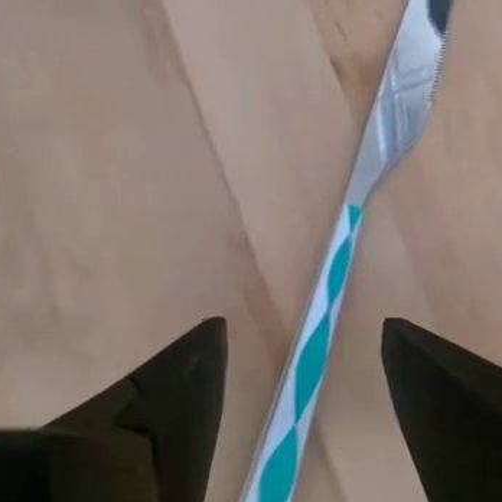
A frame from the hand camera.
Query: Where does the knife located at (403, 100) sit relative to the end effector, in its frame, along all three axes? Reply in plain English.
Result: To get to the knife located at (403, 100): 3.8cm right, 5.3cm up and 7.4cm forward.
Query: Shift the hand to face the light blue handle located at (279, 456): how much over and up or down? Tell me briefly.
Result: About 0.6cm left and 5.4cm down.
Query: How far forward until the jaws are level with the light blue handle located at (279, 456)? Tell me briefly.
Result: Something like 2.2cm.
